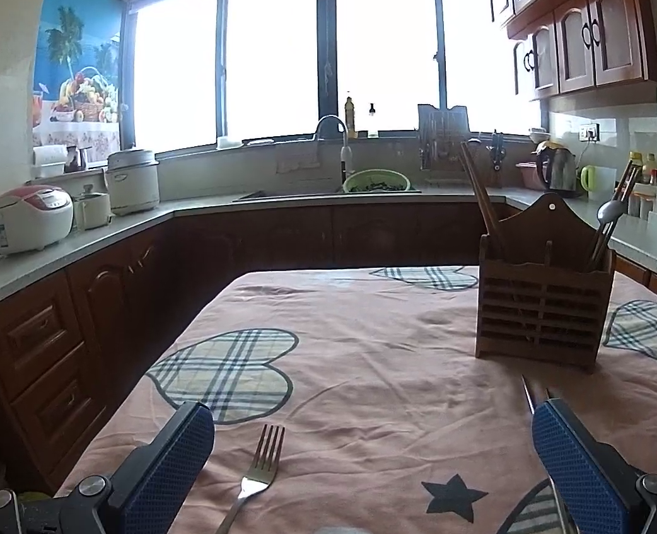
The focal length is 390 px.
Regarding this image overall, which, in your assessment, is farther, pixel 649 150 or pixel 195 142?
pixel 195 142

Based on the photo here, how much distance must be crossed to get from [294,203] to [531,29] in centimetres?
156.8

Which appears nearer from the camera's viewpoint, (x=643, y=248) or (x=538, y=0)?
(x=643, y=248)

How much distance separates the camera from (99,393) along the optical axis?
1.11 metres

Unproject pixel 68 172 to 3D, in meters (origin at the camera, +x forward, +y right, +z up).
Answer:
(1.455, -1.184, 0.440)

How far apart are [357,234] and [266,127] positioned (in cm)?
91.5

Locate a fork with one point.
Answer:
(232, 516)

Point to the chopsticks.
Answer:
[565, 527]

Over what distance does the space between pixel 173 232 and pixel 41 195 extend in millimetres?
700

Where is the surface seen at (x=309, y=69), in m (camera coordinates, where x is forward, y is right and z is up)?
(1.963, -0.125, 1.081)

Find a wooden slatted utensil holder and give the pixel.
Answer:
[545, 301]

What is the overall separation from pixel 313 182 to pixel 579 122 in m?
1.44

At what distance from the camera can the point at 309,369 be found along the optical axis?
421 millimetres

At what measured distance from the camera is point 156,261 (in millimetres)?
1536

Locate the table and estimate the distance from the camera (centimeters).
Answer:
(399,364), 42.0 centimeters

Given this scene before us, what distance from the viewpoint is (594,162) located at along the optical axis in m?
1.54

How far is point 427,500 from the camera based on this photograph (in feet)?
0.76

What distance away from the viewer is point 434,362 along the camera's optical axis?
16.52 inches

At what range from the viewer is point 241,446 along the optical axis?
0.30 m

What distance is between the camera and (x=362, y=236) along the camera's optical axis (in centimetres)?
163.1

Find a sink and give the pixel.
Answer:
[294, 194]

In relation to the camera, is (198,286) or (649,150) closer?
(649,150)
